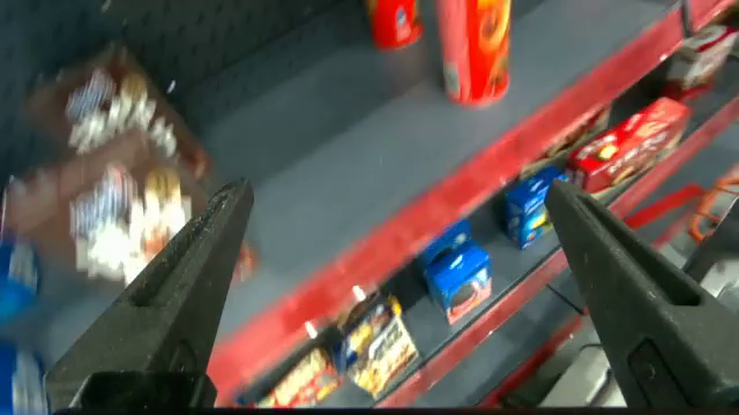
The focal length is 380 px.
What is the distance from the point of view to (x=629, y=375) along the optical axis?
0.09 metres

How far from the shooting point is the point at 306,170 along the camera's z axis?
38.7 cm

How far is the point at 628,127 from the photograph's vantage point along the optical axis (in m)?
0.70

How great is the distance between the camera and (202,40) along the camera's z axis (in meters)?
0.42

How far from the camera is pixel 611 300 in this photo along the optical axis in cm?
9.2

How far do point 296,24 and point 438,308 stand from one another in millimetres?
496

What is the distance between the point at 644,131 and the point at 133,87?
0.81 meters

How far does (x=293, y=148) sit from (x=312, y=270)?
160 millimetres

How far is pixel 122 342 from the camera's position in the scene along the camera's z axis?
0.228 feet

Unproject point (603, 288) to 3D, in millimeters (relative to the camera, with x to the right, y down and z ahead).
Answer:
(60, 20, 95)

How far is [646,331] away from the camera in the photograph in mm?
80

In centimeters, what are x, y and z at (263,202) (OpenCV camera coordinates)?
(-10.5, -0.9, 37.5)

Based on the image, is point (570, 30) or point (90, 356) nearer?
point (90, 356)

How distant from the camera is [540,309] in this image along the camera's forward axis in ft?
3.31

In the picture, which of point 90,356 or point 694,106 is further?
point 694,106

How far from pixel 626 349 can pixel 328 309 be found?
0.26m

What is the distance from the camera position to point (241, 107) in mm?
487

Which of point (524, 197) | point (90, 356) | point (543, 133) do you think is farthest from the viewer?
point (524, 197)

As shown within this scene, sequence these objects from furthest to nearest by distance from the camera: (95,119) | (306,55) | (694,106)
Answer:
(694,106), (306,55), (95,119)

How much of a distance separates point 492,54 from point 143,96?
1.045 feet

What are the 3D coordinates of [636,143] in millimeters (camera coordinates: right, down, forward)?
(487, -123, 682)

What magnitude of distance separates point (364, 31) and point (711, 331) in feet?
1.77

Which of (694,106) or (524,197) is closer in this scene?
(524,197)
